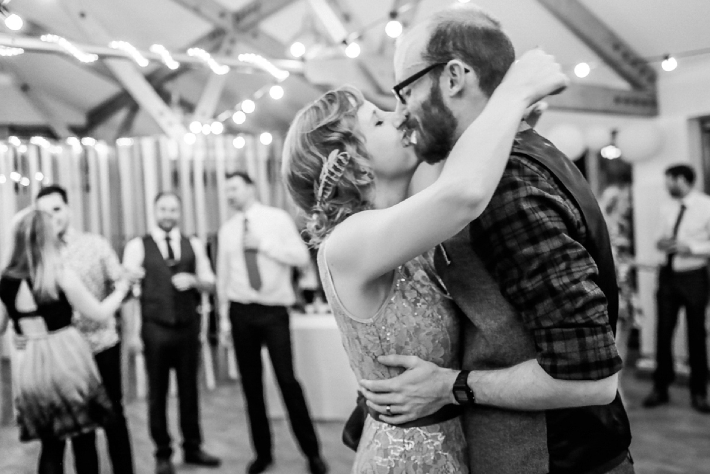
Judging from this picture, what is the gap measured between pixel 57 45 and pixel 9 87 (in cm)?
527

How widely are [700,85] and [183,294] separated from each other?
15.3 ft

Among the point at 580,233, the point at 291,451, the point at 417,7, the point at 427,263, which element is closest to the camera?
the point at 580,233

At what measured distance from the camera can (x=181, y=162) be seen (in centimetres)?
590

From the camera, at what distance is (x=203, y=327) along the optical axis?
563cm

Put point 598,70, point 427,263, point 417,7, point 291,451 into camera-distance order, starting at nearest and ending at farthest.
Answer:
point 427,263 → point 291,451 → point 417,7 → point 598,70

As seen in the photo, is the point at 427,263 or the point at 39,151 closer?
the point at 427,263

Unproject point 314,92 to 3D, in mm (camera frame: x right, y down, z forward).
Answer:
(-500, -1777, 7758)

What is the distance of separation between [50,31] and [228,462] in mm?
5631

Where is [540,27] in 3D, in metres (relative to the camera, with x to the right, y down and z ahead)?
(1.69, -1.91, 5.73)

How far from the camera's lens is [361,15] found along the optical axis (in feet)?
19.6

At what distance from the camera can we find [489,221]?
0.91 m

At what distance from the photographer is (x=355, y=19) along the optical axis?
5.69m

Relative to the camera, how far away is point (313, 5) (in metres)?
5.12

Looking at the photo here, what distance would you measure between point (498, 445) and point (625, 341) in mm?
4339

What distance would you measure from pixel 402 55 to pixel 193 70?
25.2 ft

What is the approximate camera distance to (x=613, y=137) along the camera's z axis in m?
6.03

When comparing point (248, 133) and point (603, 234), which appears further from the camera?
point (248, 133)

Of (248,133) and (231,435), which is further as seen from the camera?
(248,133)

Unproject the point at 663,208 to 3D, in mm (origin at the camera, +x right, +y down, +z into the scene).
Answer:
(2327, -212, 4742)

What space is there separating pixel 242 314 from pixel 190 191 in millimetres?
2673

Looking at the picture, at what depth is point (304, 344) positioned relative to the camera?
4.43 meters

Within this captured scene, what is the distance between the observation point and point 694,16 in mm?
4957
